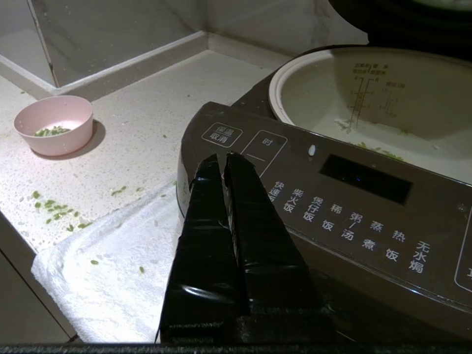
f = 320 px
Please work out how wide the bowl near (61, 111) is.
I'd estimate 12.0 cm.
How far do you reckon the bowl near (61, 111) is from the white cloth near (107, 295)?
Looks like 35.8 cm.
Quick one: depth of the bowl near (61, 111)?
Its depth is about 54.5 cm.
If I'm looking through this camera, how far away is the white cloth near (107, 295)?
It's roughly 32.1 cm from the lens.
